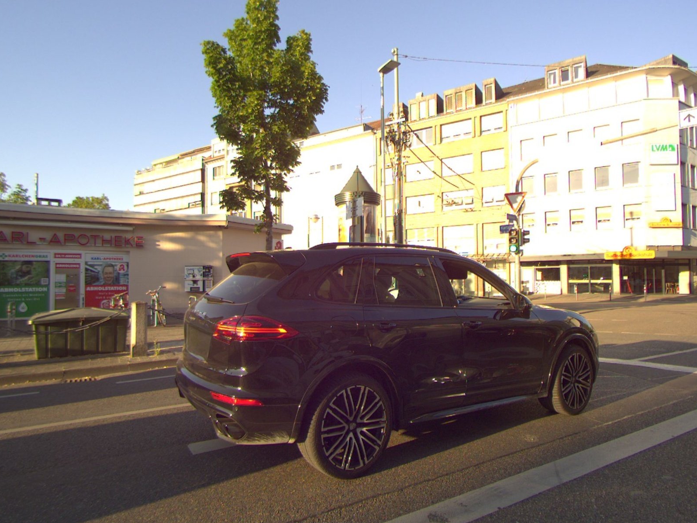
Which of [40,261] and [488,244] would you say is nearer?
[40,261]

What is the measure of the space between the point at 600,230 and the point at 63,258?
3562cm

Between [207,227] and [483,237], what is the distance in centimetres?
2795

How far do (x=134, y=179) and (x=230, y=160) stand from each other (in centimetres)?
6719

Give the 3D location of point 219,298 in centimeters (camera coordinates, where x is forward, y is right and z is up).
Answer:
(320, -98, -26)

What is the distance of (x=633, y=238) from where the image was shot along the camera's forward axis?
33141 millimetres

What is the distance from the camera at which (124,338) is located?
9.89 meters

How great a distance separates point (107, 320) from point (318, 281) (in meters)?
6.91

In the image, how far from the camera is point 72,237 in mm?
16120

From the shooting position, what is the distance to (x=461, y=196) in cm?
4034

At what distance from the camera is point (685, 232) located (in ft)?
111

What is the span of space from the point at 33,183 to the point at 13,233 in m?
27.5

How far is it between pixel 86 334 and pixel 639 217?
3682 centimetres

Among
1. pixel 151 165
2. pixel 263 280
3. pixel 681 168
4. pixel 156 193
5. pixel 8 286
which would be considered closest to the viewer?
pixel 263 280

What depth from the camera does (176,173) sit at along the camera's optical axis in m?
62.5

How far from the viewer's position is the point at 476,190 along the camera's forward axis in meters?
39.6

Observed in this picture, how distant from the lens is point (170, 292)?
57.9 feet

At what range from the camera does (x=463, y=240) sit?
132 feet

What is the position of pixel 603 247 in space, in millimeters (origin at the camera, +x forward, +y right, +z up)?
(34114, 19781, 1023)

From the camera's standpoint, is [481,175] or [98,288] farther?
[481,175]

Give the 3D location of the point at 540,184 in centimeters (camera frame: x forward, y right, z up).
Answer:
(3669, 1610, 623)

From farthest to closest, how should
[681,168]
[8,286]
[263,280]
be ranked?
1. [681,168]
2. [8,286]
3. [263,280]
